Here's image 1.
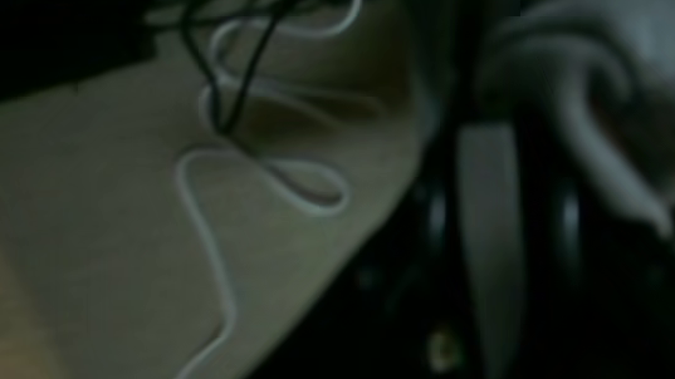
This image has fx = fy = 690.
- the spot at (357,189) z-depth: 808 mm.
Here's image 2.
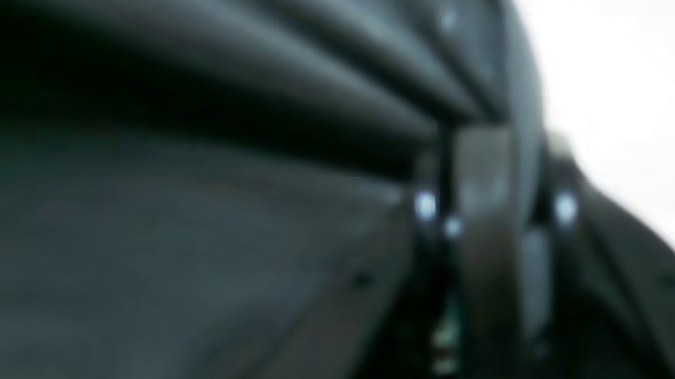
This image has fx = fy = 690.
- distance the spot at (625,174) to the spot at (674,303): 212 mm.
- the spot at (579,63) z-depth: 263 mm.
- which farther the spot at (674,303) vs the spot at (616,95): The spot at (616,95).
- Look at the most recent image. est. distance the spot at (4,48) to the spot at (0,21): 6 mm.
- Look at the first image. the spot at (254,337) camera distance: 879 mm.
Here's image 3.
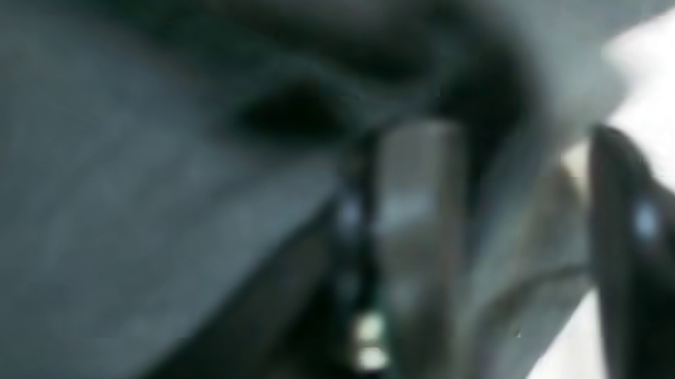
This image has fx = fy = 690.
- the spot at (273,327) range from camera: 78 mm.
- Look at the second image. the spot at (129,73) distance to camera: 189 mm.
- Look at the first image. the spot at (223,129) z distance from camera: 802 mm.
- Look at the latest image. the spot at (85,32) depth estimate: 154 mm.
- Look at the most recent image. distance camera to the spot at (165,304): 155 mm.
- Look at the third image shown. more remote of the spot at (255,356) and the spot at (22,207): The spot at (22,207).
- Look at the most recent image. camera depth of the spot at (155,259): 156 mm.
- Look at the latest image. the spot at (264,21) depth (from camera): 152 mm.
